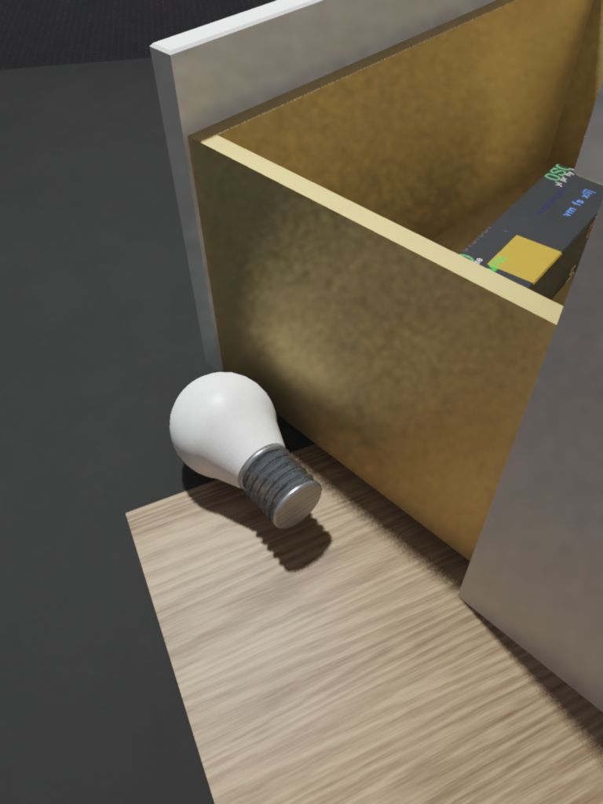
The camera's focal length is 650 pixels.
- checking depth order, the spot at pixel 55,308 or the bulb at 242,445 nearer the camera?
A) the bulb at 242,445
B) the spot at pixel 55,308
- A) the bulb at 242,445
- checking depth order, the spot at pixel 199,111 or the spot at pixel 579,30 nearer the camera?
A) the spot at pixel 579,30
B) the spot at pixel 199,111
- B) the spot at pixel 199,111
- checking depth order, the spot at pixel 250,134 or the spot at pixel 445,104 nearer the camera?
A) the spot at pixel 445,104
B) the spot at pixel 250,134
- B) the spot at pixel 250,134
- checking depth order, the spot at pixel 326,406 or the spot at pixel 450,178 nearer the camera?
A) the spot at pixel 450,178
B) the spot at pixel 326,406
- B) the spot at pixel 326,406
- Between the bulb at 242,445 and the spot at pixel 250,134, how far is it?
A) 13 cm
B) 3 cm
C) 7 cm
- A) 13 cm
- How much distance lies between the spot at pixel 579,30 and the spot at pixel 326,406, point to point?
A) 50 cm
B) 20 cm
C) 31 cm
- C) 31 cm
